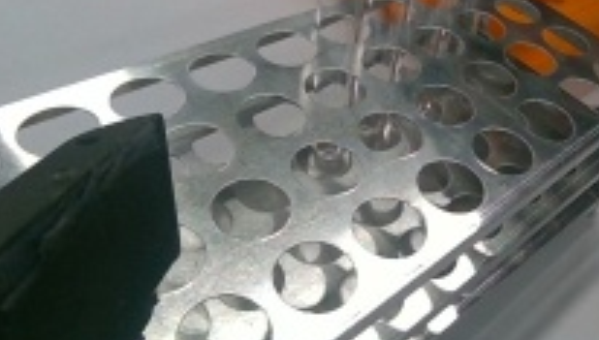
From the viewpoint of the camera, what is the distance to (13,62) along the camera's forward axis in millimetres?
297

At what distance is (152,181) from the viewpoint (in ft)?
0.28

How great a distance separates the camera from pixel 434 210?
0.16m

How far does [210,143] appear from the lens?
169 mm

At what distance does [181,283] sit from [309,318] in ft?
0.09

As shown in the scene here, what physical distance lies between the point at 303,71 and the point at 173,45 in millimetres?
140

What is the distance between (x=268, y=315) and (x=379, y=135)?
0.06 m

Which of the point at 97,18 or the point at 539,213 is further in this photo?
the point at 97,18

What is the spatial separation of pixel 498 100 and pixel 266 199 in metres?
0.08

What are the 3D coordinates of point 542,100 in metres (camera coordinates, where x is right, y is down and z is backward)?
(0.079, -0.022, -0.194)

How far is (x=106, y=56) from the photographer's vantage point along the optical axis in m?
0.31

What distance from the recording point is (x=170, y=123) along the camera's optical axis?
0.17m

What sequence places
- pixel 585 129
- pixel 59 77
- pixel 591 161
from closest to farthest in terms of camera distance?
pixel 585 129, pixel 591 161, pixel 59 77

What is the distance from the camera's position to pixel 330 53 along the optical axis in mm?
201

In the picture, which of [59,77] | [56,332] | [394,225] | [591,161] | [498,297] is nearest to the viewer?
[56,332]

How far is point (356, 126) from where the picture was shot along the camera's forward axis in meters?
0.18

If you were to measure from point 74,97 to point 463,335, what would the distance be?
0.14 metres

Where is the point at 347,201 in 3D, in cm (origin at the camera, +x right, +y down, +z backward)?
(1.3, 0.8, -16.0)

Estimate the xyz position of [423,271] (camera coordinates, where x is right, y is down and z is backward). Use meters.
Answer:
(0.030, 0.024, -0.149)

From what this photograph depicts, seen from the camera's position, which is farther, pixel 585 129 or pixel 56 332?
pixel 585 129

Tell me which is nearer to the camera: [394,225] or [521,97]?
[394,225]

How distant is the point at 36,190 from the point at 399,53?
15.0cm

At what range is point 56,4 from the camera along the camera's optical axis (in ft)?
1.08
